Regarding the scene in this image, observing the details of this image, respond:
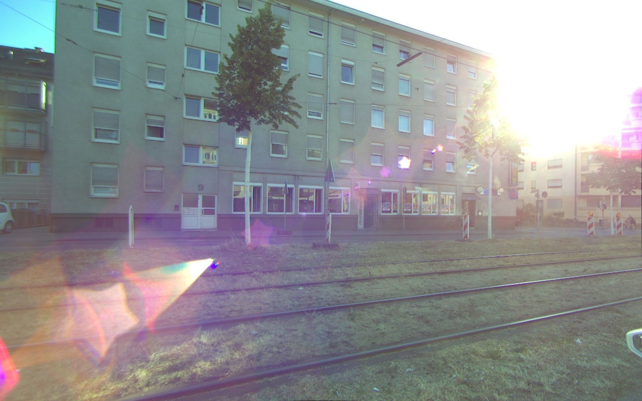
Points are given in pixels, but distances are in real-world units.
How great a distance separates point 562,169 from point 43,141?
60581 mm

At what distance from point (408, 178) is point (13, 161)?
31945 millimetres

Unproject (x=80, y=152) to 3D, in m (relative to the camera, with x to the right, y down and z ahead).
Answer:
(-12.11, -2.44, 16.41)

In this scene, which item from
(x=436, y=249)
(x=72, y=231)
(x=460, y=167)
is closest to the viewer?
(x=436, y=249)

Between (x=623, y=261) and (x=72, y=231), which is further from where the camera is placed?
(x=72, y=231)

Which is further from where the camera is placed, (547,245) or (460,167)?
(460,167)

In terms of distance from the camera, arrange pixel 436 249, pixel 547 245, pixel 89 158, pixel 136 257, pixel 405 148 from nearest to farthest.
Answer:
pixel 136 257 → pixel 436 249 → pixel 547 245 → pixel 89 158 → pixel 405 148

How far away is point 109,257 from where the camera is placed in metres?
7.58

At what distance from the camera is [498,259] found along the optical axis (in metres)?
9.32

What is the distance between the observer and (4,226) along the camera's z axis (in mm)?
15293

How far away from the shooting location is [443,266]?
8171 mm

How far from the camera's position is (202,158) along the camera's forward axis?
23.6m

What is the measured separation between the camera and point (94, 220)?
55.3 ft

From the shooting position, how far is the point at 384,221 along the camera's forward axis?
24.8 meters

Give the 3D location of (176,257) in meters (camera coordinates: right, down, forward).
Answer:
(-3.61, 1.28, 8.08)

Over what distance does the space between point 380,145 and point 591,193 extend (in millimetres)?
38586

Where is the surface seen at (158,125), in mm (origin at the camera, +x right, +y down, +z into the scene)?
(-10537, -4738, 21001)

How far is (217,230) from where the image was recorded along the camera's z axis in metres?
17.8

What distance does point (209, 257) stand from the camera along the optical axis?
27.1 feet

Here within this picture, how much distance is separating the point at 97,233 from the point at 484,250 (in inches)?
629

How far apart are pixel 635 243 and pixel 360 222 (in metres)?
14.6

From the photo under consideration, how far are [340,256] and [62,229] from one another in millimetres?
14768

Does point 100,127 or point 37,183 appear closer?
point 100,127
